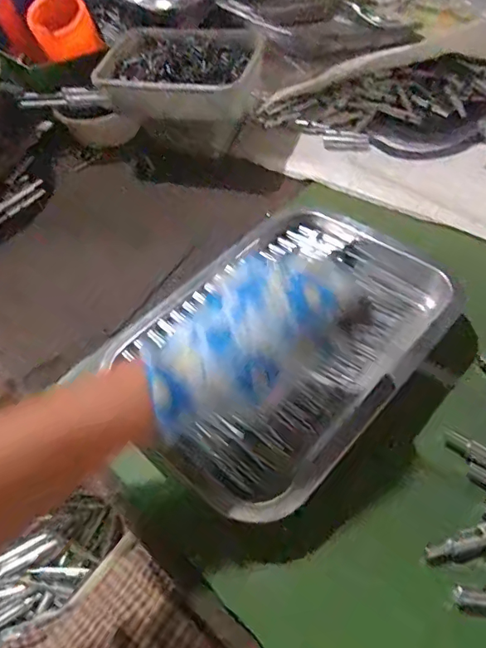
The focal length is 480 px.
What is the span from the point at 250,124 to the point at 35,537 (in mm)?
756

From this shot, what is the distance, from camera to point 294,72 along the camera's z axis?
1.977 ft

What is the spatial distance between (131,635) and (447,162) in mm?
542

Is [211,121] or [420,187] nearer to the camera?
[420,187]

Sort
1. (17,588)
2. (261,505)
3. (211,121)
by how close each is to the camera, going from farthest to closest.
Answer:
1. (17,588)
2. (211,121)
3. (261,505)

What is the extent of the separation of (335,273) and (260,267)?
44mm

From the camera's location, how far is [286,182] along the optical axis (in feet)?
1.752

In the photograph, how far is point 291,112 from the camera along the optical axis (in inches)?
22.90

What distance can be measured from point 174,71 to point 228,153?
0.338ft

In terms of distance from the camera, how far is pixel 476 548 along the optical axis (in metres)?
0.289

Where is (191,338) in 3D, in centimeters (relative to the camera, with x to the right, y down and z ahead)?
(-2.9, 0.8, 26.5)

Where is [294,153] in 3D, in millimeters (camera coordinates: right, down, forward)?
(58, -195, 544)

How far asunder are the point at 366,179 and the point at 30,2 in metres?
0.459

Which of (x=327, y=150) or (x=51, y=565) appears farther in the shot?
(x=51, y=565)

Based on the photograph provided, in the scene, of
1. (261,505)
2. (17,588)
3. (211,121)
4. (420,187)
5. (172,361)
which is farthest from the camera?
(17,588)

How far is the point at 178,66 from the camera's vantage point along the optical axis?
20.30 inches

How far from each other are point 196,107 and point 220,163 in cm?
6.7

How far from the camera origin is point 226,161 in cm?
55.9

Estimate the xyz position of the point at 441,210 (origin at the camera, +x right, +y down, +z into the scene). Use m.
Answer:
(0.196, -0.112, 0.468)

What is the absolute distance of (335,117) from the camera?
1.877 feet

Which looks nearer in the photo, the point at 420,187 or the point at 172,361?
the point at 172,361

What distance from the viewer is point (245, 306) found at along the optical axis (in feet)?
0.857

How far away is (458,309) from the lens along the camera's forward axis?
34.9cm
